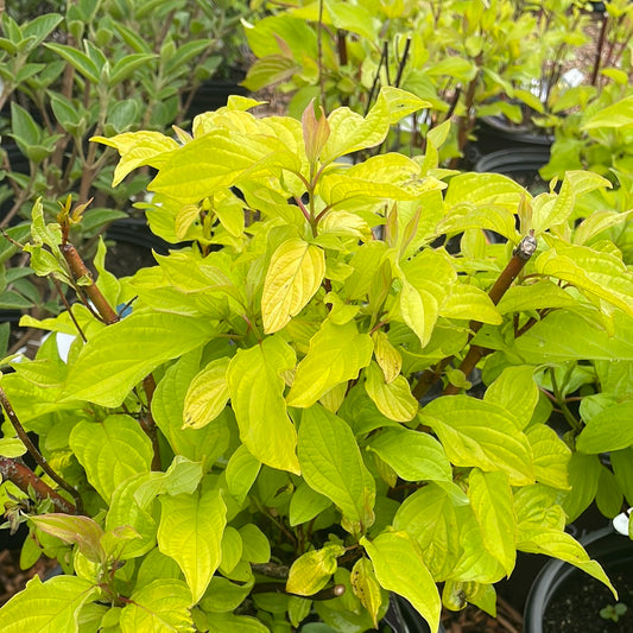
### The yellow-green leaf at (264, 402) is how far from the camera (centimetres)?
Estimated at 69 centimetres.

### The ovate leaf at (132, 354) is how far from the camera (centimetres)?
Estimated at 73 centimetres.

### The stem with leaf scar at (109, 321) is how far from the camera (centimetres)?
Estimated at 81 centimetres.

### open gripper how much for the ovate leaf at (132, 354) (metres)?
Something like 0.04 metres.

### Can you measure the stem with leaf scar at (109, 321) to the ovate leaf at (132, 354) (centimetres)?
My estimate is 8 centimetres.

